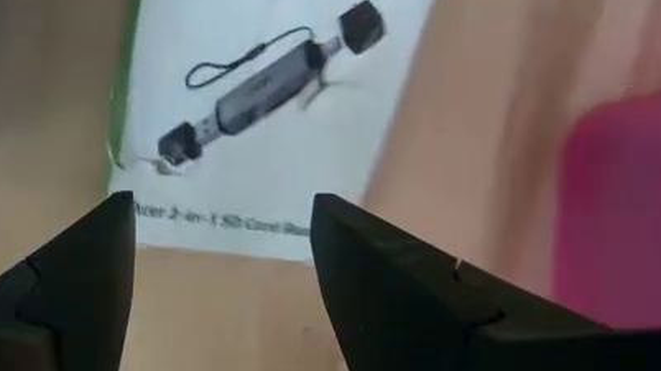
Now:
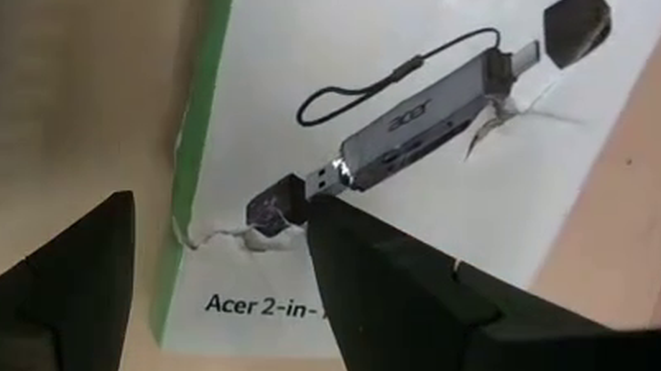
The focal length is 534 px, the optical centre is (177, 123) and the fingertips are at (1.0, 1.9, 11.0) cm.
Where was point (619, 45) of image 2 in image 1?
[392, 39]
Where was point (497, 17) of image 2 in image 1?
[309, 19]
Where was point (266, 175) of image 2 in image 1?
[168, 121]
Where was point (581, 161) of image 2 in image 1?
[381, 121]
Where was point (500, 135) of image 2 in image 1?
[324, 98]
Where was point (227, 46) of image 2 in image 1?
[138, 36]
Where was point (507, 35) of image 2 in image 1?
[317, 31]
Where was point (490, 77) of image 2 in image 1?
[309, 60]
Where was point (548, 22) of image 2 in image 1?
[343, 24]
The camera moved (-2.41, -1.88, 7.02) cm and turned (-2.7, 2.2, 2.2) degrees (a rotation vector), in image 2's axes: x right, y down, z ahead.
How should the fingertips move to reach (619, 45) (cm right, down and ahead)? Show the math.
Same point in image 1: (392, 39)
Lens distortion: small
Corrected for the turn = (392, 39) rotated by (2.7, -2.2, -2.2) degrees = (366, 7)
Shift in x = 366 − 619 = -253 px
Pixels from centre = 366 − 177 = 189 px
Depth = (focal length × move right − pixels from centre × move ahead) / shift = (534 × (-2.41) − 189 × 7.02) / (-253) = (-1286.94 − 1326.78) / (-253) = -2613.72 / (-253) = 10.3 cm
Right of the camera = (x − centre x) × depth / focal length = (619 − 177) × 10.3 / 534 = 8.5 cm
Down from the camera = (y − centre y) × depth / focal length = (45 − 123) × 10.3 / 534 = -1.5 cm
Offset = (right, down, depth) − fingertips = (8.5, -1.5, 10.3) − (1.0, 1.9, 11.0) = (7.5, -3.4, -0.7) cm
Would the fingertips close on that exact spot? no
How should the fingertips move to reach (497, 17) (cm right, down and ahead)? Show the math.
Same point in image 1: (309, 19)
Lens distortion: small
Corrected for the turn = (309, 19) rotated by (2.7, -2.2, -2.2) degrees = (284, -11)
Shift in x = 284 − 497 = -213 px
Pixels from centre = 284 − 177 = 107 px
Depth = (focal length × move right − pixels from centre × move ahead) / shift = (534 × (-2.41) − 107 × 7.02) / (-213) = (-1286.94 − 751.14) / (-213) = -2038.08 / (-213) = 9.6 cm
Right of the camera = (x − centre x) × depth / focal length = (497 − 177) × 9.6 / 534 = 5.8 cm
Down from the camera = (y − centre y) × depth / focal length = (17 − 123) × 9.6 / 534 = -1.9 cm
Offset = (right, down, depth) − fingertips = (5.8, -1.9, 9.6) − (1.0, 1.9, 11.0) = (4.8, -3.8, -1.4) cm
Would the fingertips close on that exact spot? no
